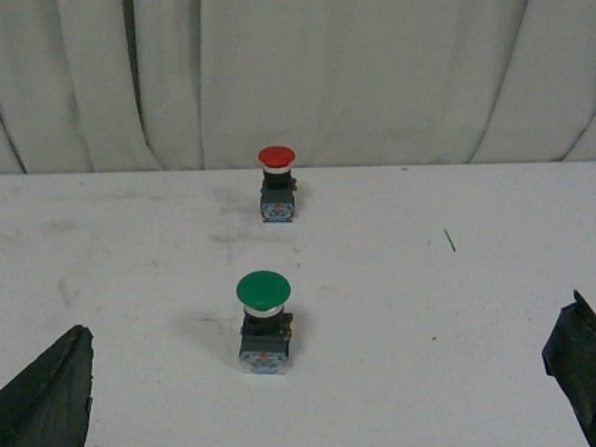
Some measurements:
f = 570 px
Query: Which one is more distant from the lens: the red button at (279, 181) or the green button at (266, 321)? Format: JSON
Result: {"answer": "red button"}
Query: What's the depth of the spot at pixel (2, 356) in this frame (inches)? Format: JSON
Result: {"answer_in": 17.3}
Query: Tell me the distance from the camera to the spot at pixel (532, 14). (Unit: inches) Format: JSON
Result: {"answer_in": 23.4}
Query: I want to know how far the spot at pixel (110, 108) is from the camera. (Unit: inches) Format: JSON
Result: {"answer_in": 24.5}
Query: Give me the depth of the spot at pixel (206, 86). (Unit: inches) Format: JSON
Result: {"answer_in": 24.0}
